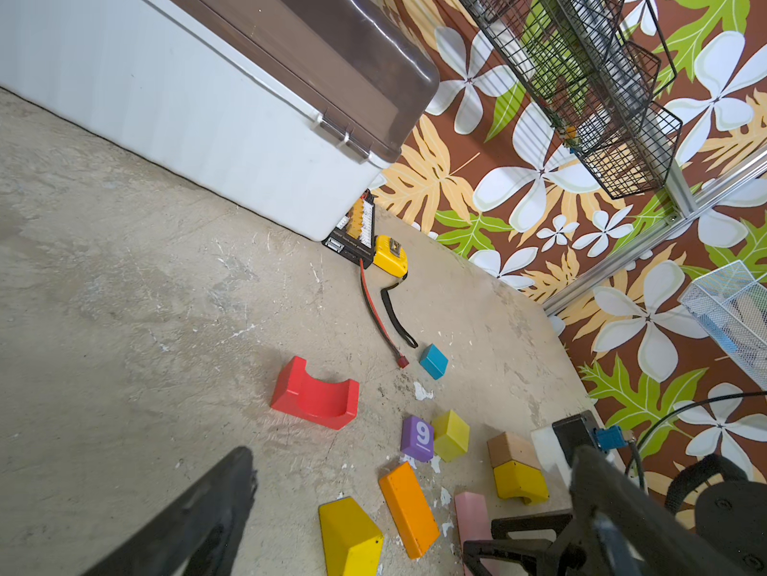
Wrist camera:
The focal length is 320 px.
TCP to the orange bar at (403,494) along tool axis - 4.0 in
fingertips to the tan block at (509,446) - 12.8 in
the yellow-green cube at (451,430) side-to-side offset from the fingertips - 1.6 in right
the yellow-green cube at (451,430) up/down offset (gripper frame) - 7.1 in down
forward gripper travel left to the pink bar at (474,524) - 4.3 in
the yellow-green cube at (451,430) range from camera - 12.7 in
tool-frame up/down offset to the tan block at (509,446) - 9.3 in down
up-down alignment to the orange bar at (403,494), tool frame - 6.9 in down
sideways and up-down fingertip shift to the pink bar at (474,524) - 2.3 in right, 9.0 in down
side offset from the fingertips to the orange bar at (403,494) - 0.2 in left
